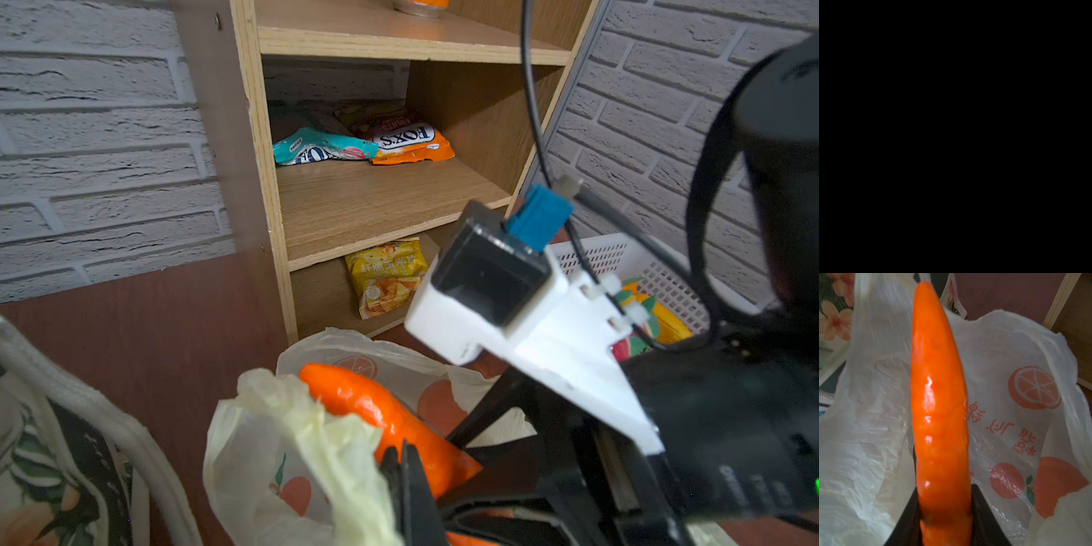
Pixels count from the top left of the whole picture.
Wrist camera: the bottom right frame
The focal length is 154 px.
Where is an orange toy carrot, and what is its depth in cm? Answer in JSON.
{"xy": [939, 414], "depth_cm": 5.8}
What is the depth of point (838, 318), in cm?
15.2
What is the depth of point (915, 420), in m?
0.064
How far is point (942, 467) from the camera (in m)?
0.063
